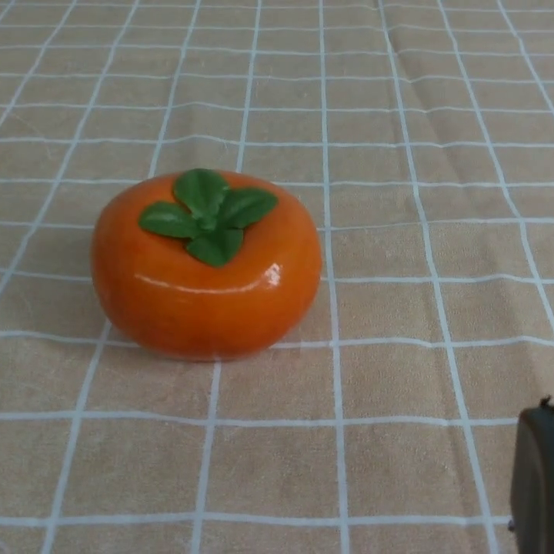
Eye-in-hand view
Hey, how wide's the orange persimmon?
A) 17 centimeters
B) 9 centimeters
C) 32 centimeters
D) 5 centimeters
B) 9 centimeters
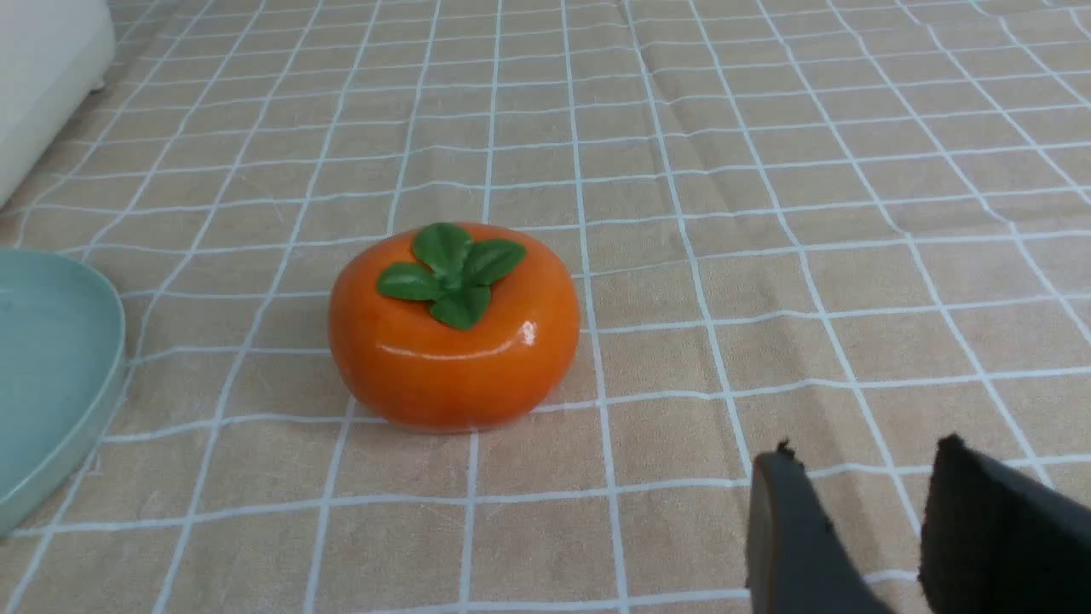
Hey, how wide's the persimmon?
A) 16 centimeters
B) 9 centimeters
B) 9 centimeters
